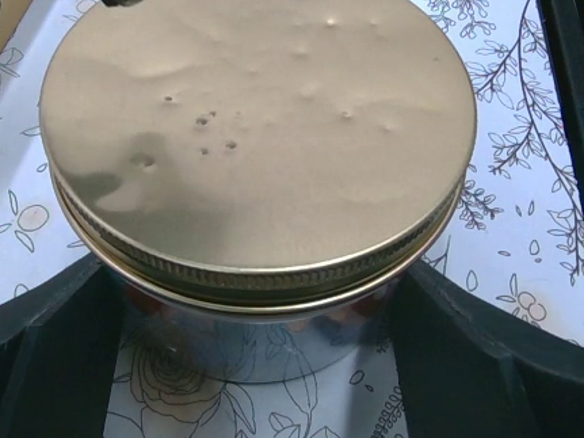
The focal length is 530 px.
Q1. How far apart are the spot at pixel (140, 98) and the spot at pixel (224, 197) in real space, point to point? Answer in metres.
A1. 0.027

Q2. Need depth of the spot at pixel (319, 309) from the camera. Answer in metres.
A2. 0.089

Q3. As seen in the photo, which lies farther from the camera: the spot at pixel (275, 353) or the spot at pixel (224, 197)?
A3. spot at pixel (275, 353)

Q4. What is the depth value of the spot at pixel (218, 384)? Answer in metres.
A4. 0.137

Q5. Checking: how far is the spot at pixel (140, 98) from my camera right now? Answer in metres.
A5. 0.095

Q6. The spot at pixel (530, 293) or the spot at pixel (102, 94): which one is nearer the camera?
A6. spot at pixel (102, 94)

